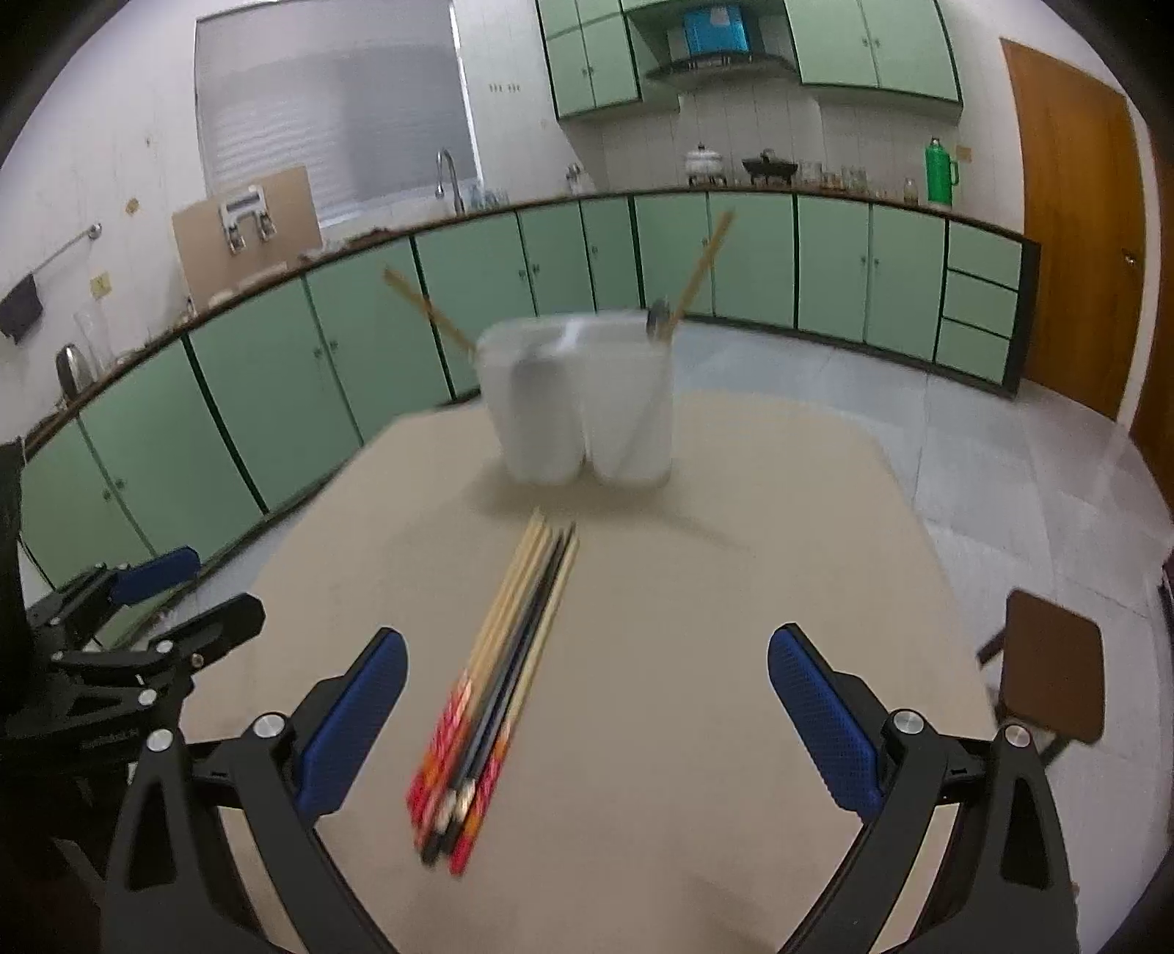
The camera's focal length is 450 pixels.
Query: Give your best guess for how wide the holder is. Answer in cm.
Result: 14.3 cm
